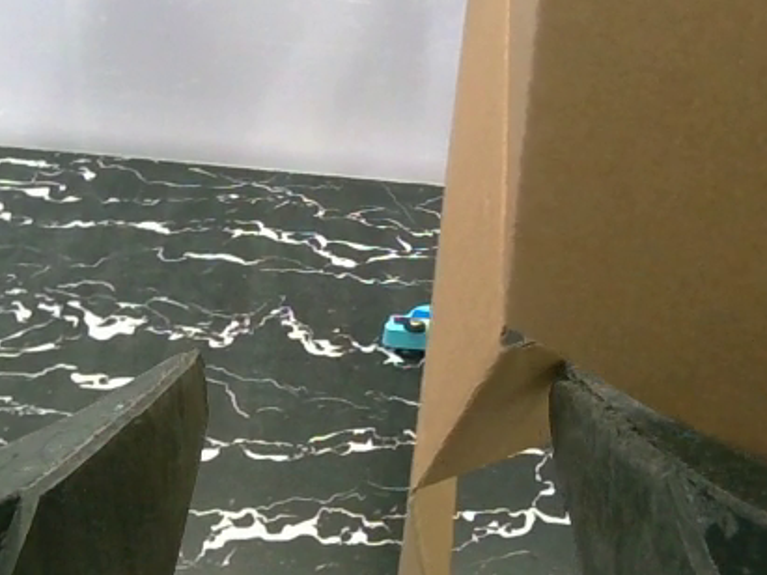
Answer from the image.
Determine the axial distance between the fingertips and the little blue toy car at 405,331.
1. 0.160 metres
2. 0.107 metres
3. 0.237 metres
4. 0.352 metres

3

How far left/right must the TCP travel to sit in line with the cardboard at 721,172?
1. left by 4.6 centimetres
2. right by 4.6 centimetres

2

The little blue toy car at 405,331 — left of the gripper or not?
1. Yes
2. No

2

